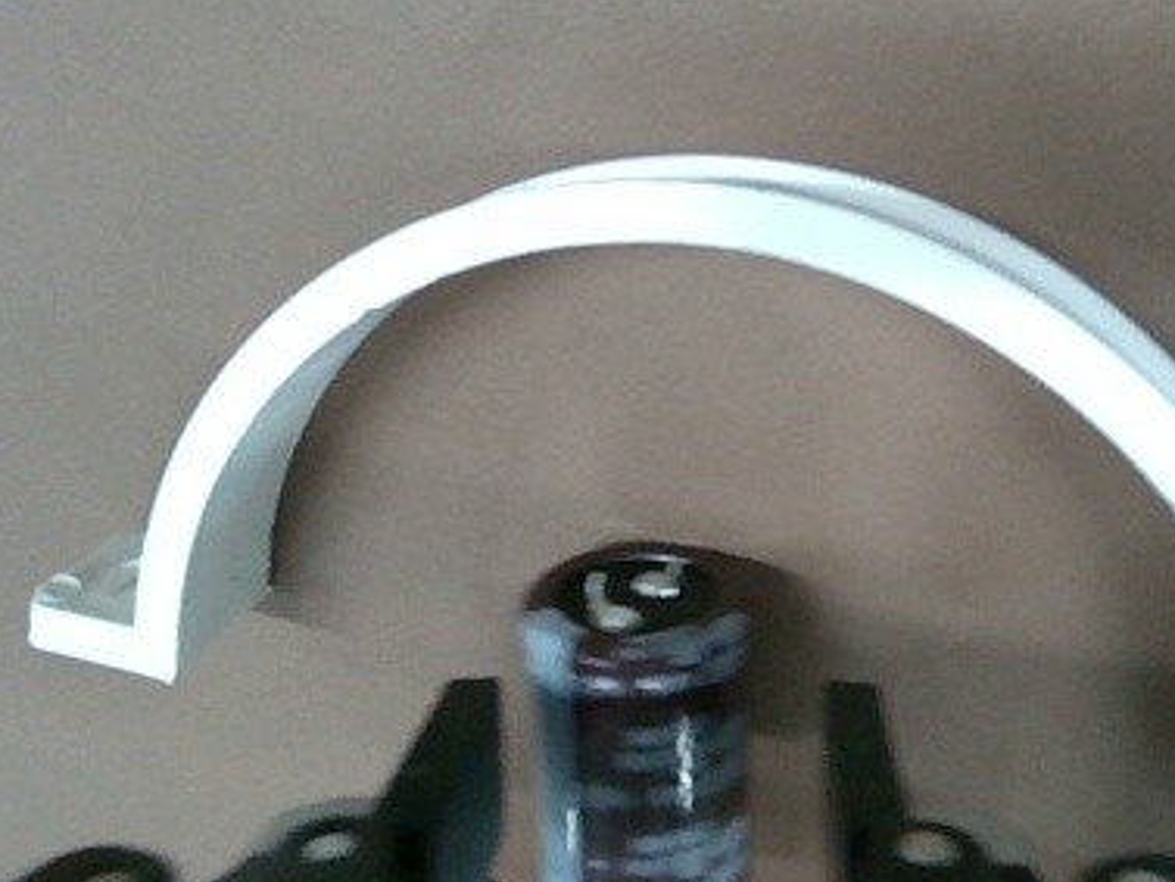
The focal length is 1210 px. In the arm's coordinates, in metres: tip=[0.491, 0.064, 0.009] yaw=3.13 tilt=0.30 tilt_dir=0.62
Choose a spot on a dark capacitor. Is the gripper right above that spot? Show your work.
Dark capacitor: at (634, 790)
Going straight down, the gripper lands at: (657, 790)
Offset right in the image: about 0.002 m
Offset up in the image: about 0.010 m
Image right, in the arm's axes = (cos(yaw), sin(yaw)) = (cos(3.13), sin(3.13)) = (-1.000, 0.012)
Image up, in the arm's axes = (-sin(yaw), cos(yaw)) = (-0.012, -1.000)
Move = offset right * image right + offset up * image up = 0.002 * (-1.000, 0.012) + 0.010 * (-0.012, -1.000) = (-0.002, -0.010) m
Goal = tip + move = (0.491, 0.064) + (-0.002, -0.010) = (0.489, 0.054) m
Distance to move = sqrt((-0.002)^2 + (-0.010)^2) = 0.010 m
Lined up (within 0.02 m)? 0.010 < 0.02, so yes
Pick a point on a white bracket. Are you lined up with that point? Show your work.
White bracket: at (755, 213)
Going straight down, the gripper lands at: (657, 790)
Offset right in the image: about 0.017 m
Offset up in the image: about 0.081 m
Image right, in the arm's axes = (cos(yaw), sin(yaw)) = (cos(3.13), sin(3.13)) = (-1.000, 0.012)
Image up, in the arm's axes = (-sin(yaw), cos(yaw)) = (-0.012, -1.000)
Move = offset right * image right + offset up * image up = 0.017 * (-1.000, 0.012) + 0.081 * (-0.012, -1.000) = (-0.018, -0.081) m
Goal = tip + move = (0.491, 0.064) + (-0.018, -0.081) = (0.473, -0.017) m
Distance to move = sqrt((-0.018)^2 + (-0.081)^2) = 0.083 m
Lined up (within 0.02 m)? 0.083 >= 0.02, so no
